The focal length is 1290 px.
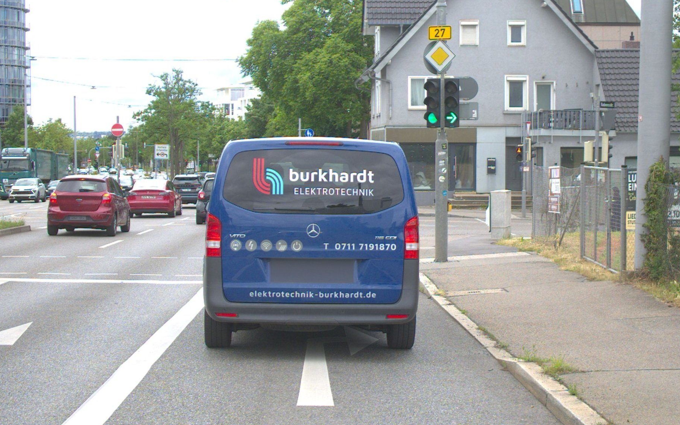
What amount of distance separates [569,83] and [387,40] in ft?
34.8

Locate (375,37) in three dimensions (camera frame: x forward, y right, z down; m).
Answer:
(73.46, 2.02, -9.95)

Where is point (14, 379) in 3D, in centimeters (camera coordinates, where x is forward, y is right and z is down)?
(970, -246, 125)

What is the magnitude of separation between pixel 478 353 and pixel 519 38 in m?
47.9

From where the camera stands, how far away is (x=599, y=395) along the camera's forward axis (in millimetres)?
8465

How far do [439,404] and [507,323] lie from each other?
476cm

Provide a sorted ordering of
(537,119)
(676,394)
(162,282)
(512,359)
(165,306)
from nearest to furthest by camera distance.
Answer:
(676,394) → (512,359) → (165,306) → (162,282) → (537,119)

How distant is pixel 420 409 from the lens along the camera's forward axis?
868 cm

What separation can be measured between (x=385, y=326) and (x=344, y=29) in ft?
222

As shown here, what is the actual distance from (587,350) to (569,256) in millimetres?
11334

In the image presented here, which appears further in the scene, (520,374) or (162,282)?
(162,282)

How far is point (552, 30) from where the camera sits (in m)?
58.0

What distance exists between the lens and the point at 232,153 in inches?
407

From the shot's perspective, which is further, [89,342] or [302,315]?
[89,342]

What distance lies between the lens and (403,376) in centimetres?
1014

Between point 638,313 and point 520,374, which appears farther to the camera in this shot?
point 638,313

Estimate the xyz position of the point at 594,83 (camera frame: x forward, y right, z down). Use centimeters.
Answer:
(5809, 1149, -580)

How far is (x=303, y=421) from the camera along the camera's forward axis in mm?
8179

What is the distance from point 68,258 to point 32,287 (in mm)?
5975

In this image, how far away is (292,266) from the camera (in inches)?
404

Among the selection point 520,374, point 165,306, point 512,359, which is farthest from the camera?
point 165,306

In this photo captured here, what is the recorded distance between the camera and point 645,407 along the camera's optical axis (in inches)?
319

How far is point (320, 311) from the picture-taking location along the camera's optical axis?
10261mm
